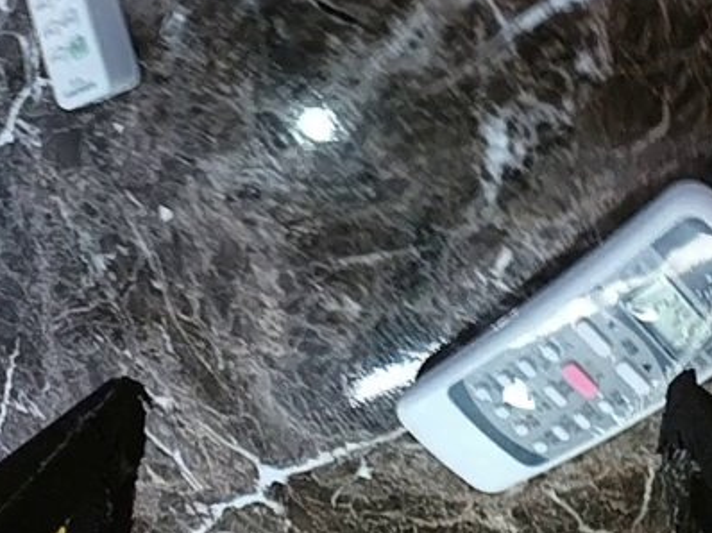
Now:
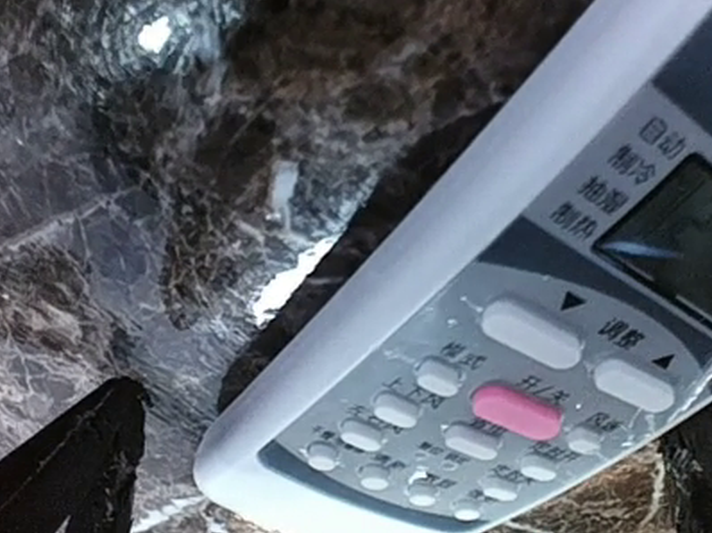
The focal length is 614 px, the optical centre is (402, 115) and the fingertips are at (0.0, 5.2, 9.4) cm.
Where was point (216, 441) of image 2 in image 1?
[424, 381]
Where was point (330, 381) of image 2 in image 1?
[501, 347]
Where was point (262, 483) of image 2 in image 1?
[441, 408]
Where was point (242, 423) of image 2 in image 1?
[448, 368]
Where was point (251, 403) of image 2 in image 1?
[457, 357]
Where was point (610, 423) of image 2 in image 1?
[621, 398]
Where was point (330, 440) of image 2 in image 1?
[489, 382]
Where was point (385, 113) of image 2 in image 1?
[555, 238]
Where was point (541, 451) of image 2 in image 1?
[585, 410]
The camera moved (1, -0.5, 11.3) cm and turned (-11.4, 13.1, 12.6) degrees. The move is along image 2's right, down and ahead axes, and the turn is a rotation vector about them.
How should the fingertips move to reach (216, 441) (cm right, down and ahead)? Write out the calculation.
Same point in image 1: (424, 381)
Lens distortion: significant, but it mostly cancels in the depth
Corrected for the turn = (424, 381) rotated by (11.4, -13.1, -12.6) degrees = (328, 252)
Shift in y = 252 - 441 = -189 px
Pixels from centre = 252 - 115 = 137 px
Depth = (focal length * move down - pixels from centre * move ahead) / shift = (614 * (-0.5) - 137 * 11.3) / (-189) = (-307 - 1548.1) / (-189) = -1855.1 / (-189) = 9.8 cm
Right of the camera ≈ -3.4 cm
Down from the camera ≈ 6.0 cm
Offset = (right, down, depth) - fingertips = (-3.4, 6.0, 9.8) - (0.0, 5.2, 9.4) = (-3.4, 0.8, 0.4) cm
Would closing now pinch that exact spot? maybe
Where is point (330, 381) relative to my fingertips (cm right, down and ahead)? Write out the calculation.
Same point in image 1: (501, 347)
Lens distortion: significant, but it mostly cancels in the depth
Corrected for the turn = (501, 347) rotated by (11.4, -13.1, -12.6) degrees = (391, 203)
Shift in y = 203 - 381 = -178 px
Pixels from centre = 203 - 115 = 88 px
Depth = (focal length * move down - pixels from centre * move ahead) / shift = (614 * (-0.5) - 88 * 11.3) / (-178) = (-307 - 994.4) / (-178) = -1301.4 / (-178) = 7.3 cm
Right of the camera ≈ -0.9 cm
Down from the camera ≈ 3.4 cm
Offset = (right, down, depth) - fingertips = (-0.9, 3.4, 7.3) - (0.0, 5.2, 9.4) = (-0.9, -1.8, -2.1) cm
Would closing now pinch that exact spot? no
